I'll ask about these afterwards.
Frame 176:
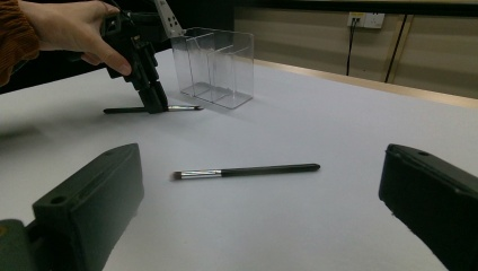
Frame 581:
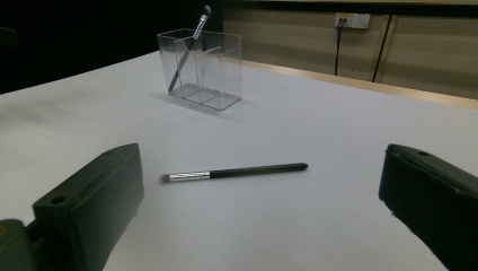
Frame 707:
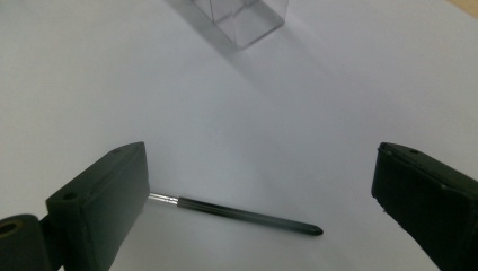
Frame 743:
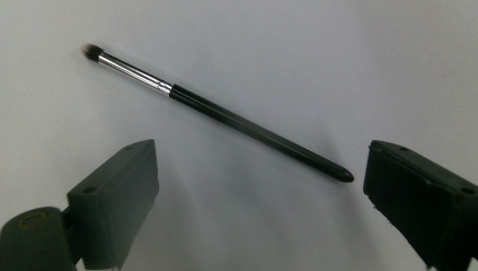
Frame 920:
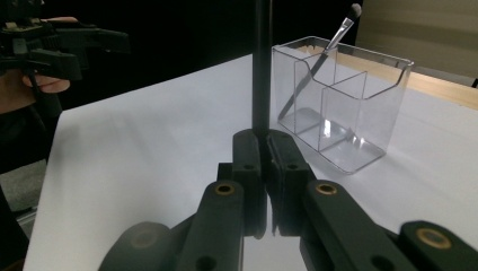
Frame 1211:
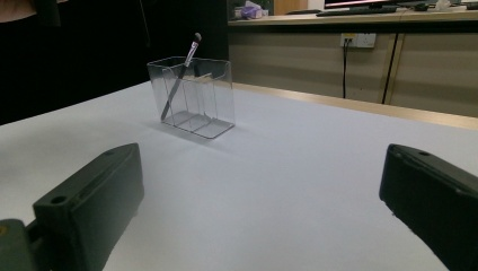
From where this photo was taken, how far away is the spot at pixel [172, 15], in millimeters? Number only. 1065
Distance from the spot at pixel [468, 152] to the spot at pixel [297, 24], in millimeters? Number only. 952
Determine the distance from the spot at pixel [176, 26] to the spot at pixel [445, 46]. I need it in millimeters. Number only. 1235
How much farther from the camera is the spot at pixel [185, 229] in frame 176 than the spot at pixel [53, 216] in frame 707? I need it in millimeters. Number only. 143
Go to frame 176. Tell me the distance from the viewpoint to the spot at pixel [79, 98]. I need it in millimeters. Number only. 431
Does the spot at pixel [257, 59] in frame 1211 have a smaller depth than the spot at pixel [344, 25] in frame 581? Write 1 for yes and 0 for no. 0
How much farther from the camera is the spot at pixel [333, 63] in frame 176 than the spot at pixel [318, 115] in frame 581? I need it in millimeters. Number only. 1124
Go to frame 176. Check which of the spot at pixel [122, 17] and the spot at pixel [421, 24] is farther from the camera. spot at pixel [421, 24]
